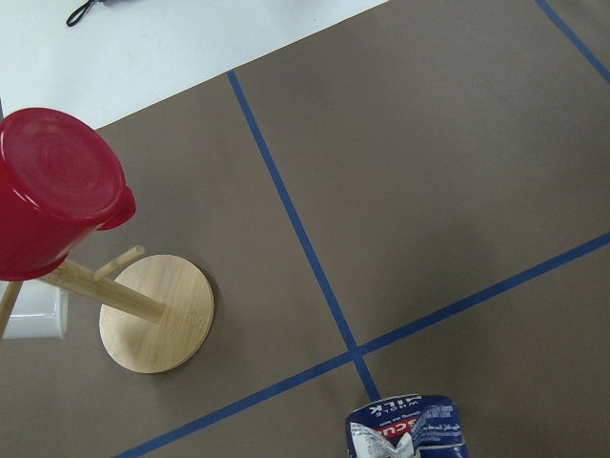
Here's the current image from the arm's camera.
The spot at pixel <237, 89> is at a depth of 577 millimetres.
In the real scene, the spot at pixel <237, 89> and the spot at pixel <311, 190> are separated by 179 millimetres, point to point.
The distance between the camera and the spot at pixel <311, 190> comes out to 512 millimetres.
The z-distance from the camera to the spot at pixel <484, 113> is 516 millimetres.
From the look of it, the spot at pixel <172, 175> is 544 millimetres from the camera.
